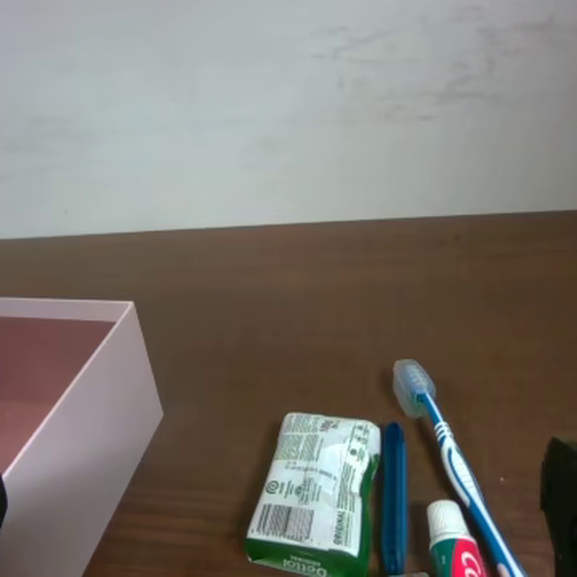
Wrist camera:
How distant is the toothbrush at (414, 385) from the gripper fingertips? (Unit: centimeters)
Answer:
The gap from the gripper tips to the toothbrush at (414, 385) is around 25.3 cm.
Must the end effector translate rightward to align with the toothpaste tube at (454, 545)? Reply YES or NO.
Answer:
YES
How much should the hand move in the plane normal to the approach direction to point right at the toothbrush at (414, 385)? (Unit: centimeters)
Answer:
The in-plane displacement from the gripper axis to the toothbrush at (414, 385) amounts to 10.0 cm right and 12.0 cm down.
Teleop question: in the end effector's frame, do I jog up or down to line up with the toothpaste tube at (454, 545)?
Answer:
To aim directly at the toothpaste tube at (454, 545), the end effector must shift, in its own frame, down.
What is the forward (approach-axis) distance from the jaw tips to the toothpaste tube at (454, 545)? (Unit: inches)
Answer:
Depth-wise, along the approach, the toothpaste tube at (454, 545) lies in front of the fingers by 3.5 in.
